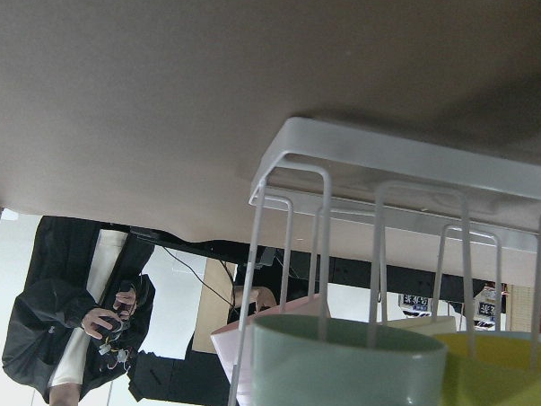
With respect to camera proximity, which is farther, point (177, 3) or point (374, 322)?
point (374, 322)

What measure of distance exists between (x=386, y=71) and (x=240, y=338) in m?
0.135

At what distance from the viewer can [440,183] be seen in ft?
0.634

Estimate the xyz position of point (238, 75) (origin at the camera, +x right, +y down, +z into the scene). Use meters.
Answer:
(-0.011, -0.042, 0.139)

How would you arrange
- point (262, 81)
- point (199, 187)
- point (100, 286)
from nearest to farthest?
point (262, 81)
point (199, 187)
point (100, 286)

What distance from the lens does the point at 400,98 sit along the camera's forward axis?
5.42 inches

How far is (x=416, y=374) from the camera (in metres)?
0.135

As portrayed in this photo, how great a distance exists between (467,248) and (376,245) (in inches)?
1.76

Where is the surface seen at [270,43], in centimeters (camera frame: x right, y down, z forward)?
(0.0, -4.5, 11.7)

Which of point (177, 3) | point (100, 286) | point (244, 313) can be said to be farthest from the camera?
point (100, 286)

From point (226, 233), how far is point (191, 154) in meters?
0.384

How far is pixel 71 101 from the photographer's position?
18.4 cm

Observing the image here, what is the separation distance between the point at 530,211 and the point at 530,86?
0.160 m

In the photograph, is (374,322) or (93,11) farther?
(374,322)

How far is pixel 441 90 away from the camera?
0.423 ft

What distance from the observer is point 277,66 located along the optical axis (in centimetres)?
12.9

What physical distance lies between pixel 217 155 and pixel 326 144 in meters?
0.088

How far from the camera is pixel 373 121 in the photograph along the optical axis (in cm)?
15.9

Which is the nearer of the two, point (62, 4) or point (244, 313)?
point (62, 4)

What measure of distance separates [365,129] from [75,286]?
1477mm

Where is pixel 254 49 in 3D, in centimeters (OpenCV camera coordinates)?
(-0.5, -4.4, 12.2)

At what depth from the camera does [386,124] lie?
0.160m

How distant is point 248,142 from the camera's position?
0.203 m
